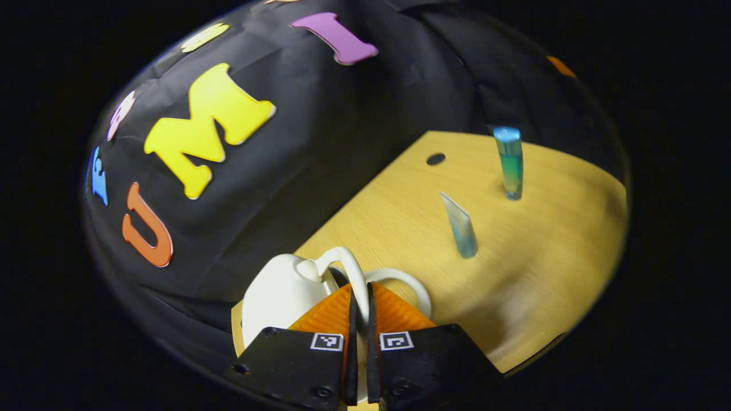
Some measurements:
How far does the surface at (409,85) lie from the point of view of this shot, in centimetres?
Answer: 43.3 cm
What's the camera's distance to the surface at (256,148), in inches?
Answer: 13.4 in
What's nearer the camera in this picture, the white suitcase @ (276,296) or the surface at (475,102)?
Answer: the white suitcase @ (276,296)
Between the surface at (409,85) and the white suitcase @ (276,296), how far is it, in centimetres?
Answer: 64.3 cm
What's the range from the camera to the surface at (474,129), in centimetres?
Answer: 51.3 cm
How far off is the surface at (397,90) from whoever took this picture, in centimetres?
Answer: 44.3 cm
